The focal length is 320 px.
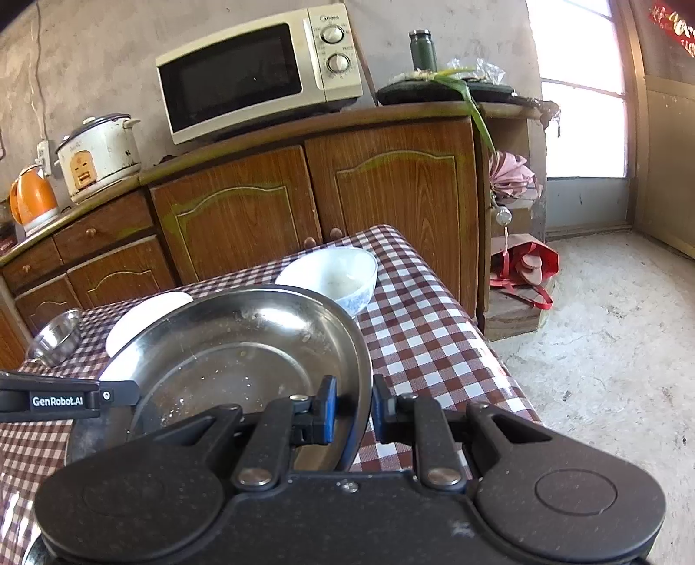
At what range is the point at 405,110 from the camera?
22.61 inches

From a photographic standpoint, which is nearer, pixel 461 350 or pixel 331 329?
pixel 331 329

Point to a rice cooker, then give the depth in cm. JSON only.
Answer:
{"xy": [98, 152], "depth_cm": 64.6}

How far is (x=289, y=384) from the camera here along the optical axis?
180 millimetres

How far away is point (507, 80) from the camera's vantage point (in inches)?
36.41

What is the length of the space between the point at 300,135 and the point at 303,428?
63.9cm

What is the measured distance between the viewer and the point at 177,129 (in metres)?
0.613

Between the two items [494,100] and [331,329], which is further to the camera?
[494,100]

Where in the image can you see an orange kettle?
[33,200]

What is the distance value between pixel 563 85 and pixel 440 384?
1710mm

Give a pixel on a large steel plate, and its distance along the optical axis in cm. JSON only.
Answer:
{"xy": [243, 348], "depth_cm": 20.7}

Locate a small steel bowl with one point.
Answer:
(57, 337)

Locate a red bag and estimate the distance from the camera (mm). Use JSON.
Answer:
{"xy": [526, 265], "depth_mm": 949}

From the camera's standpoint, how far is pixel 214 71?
55.2 centimetres

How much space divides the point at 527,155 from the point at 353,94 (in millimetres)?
787

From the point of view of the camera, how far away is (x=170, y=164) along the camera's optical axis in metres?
0.587

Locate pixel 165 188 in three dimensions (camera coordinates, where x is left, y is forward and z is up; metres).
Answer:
(0.418, 0.618, 0.265)

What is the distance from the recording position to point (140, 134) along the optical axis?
92.2cm

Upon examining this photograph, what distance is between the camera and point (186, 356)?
0.684ft

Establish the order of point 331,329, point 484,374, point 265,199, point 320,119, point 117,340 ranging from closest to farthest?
point 331,329, point 484,374, point 117,340, point 320,119, point 265,199

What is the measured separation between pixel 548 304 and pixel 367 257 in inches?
30.05

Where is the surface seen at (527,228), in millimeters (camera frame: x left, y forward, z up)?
(-734, 1153, 310)

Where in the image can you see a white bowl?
(148, 317)
